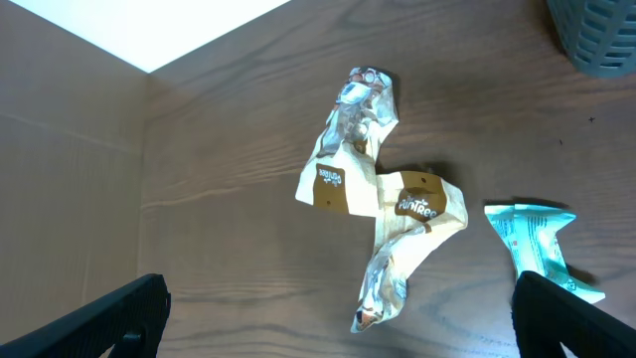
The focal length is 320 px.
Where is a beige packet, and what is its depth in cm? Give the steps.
Pixel: (336, 185)
Edges: (334, 209), (370, 68)
Size in pixels = √((370 - 334)² + (209 - 68)²) = 146 px
True size ≈ 22.0 cm
Distance from the camera = focal length · true size / size in pixels = 320 · 22.0 / 146 = 48.2 cm
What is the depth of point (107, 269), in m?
0.63
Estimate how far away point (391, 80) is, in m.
0.48
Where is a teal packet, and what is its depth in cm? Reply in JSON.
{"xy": [527, 224], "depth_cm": 33.8}
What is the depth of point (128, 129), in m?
0.73
